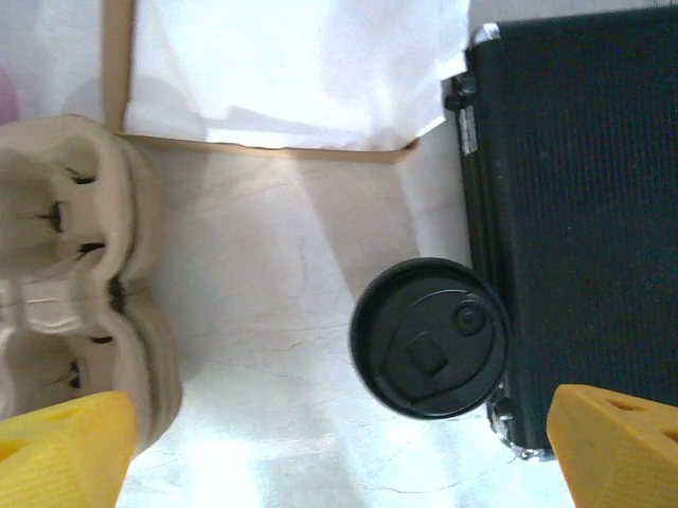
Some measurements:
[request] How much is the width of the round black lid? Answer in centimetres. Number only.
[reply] 8.3
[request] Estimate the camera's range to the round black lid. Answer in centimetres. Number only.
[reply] 21.6
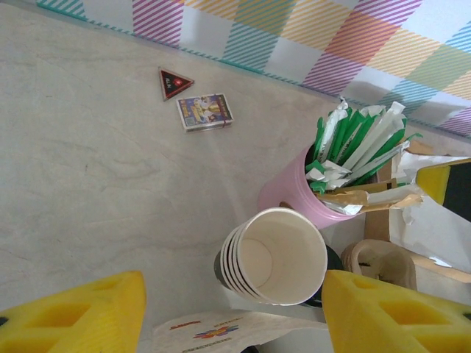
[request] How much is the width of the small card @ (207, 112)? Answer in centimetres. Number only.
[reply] 8.6
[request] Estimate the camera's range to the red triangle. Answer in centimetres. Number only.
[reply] 50.9
